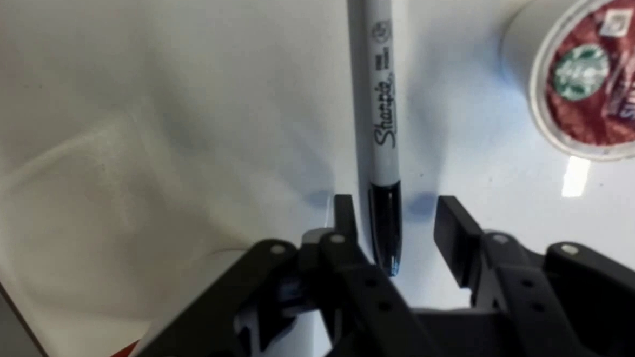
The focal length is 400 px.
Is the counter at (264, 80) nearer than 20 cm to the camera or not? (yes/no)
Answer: yes
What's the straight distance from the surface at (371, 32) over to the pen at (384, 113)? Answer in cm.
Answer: roughly 2.9 cm
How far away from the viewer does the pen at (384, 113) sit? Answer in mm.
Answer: I'd say 148 mm.
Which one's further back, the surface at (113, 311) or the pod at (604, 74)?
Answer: The surface at (113, 311) is farther.
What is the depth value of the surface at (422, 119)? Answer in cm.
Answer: Depth: 15.9 cm.
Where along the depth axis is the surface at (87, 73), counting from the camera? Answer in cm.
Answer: I'd estimate 16.3 cm.
